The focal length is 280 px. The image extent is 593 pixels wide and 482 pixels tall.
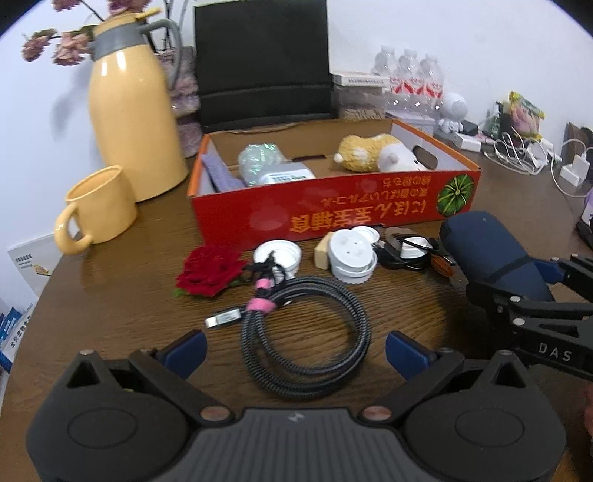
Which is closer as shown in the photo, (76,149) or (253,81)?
(253,81)

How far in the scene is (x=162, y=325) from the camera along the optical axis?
0.214 m

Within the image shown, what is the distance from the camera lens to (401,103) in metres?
0.540

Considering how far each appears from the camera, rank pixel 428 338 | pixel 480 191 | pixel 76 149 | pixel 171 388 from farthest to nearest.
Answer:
pixel 76 149 → pixel 480 191 → pixel 428 338 → pixel 171 388

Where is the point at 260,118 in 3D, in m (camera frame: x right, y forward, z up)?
(-0.071, 0.484, 0.295)

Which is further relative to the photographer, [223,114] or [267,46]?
[223,114]

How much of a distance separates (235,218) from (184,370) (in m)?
0.162

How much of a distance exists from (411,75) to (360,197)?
1.646ft

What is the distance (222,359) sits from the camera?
190mm

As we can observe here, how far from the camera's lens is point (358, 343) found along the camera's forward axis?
17.3cm

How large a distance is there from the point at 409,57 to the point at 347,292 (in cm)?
63.5

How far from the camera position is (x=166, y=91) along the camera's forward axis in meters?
0.324

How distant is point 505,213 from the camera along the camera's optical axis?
324 millimetres

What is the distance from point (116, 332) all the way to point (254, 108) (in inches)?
18.10

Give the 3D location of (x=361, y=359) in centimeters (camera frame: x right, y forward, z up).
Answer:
(4.3, 17.1, -6.0)

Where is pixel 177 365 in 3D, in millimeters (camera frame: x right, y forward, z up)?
(-51, 106, -42)

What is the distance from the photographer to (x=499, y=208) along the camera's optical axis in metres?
0.332

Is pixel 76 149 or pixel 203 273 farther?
pixel 76 149

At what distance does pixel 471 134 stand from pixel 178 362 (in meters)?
0.836

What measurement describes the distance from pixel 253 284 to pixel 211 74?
434mm

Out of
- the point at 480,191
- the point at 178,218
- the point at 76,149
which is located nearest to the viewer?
the point at 178,218

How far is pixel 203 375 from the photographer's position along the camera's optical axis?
180mm

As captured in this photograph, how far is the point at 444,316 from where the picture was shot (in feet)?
0.679
